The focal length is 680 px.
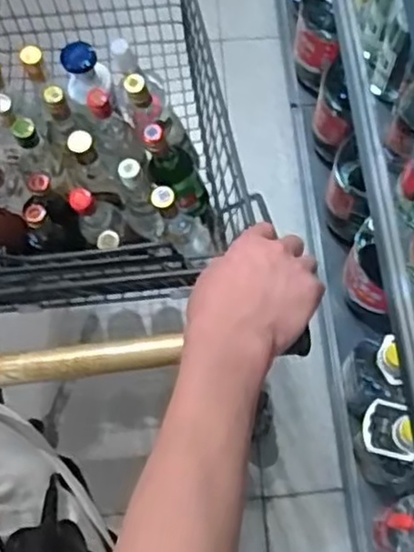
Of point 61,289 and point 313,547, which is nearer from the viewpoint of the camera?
point 61,289

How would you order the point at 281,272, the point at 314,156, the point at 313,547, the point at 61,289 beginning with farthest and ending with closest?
the point at 314,156 → the point at 313,547 → the point at 61,289 → the point at 281,272

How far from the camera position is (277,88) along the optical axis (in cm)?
170.9

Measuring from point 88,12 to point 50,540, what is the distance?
0.979 metres

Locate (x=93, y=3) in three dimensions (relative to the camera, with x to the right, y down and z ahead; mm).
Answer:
(-191, -470, 1179)

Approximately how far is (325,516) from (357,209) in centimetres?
61.7

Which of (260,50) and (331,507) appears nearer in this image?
(331,507)

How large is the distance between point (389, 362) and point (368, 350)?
1.84 inches

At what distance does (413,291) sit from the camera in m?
0.997

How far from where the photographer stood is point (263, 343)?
1.659 feet

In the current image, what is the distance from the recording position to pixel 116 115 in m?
1.041

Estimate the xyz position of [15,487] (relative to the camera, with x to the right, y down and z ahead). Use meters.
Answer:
(-0.127, 0.142, 0.480)

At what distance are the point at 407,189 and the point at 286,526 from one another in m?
0.726

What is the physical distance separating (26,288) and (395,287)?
565mm

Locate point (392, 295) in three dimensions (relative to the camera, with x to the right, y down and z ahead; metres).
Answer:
(0.302, 0.030, 1.071)

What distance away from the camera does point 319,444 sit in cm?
137.4

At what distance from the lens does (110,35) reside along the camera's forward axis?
123.2 centimetres

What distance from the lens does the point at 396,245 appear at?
40.83 inches

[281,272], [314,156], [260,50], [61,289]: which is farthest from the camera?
[260,50]

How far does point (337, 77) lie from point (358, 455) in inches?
28.72

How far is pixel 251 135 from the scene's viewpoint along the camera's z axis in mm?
1816

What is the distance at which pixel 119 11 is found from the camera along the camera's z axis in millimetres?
1193
